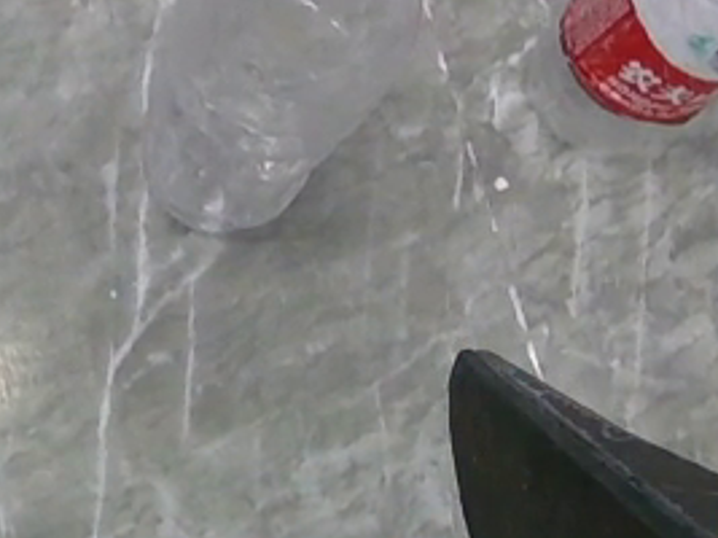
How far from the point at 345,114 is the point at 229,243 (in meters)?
0.13

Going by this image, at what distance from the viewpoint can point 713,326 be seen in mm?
457

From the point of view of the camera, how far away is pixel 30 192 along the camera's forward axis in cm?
38.7

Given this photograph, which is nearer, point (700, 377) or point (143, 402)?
point (143, 402)

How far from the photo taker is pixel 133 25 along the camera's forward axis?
0.41 meters

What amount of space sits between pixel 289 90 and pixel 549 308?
0.20m

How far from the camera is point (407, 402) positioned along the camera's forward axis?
1.351 ft

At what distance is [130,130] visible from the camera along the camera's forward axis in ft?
1.32

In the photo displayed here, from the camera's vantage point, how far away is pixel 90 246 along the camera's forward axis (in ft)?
1.28

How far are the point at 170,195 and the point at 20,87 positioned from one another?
7.7cm

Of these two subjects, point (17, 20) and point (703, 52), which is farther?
point (17, 20)

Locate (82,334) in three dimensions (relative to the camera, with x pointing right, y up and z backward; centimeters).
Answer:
(-10.3, -2.5, -38.1)

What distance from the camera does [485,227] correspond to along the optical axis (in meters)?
0.44

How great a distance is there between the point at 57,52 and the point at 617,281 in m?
0.24

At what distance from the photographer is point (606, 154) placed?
0.46 m

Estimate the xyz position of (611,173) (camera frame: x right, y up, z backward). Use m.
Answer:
(0.103, 0.040, -0.459)

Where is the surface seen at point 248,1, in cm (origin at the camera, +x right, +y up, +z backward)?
(-2.6, 6.3, -24.7)

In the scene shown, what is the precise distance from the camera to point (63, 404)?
1.226 feet

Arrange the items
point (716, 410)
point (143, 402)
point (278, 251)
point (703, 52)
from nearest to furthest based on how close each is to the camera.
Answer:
point (703, 52) → point (143, 402) → point (278, 251) → point (716, 410)

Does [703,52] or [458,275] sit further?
[458,275]

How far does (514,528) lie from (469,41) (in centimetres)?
34.9

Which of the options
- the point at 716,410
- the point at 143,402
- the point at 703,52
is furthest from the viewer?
the point at 716,410

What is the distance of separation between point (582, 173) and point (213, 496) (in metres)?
0.20
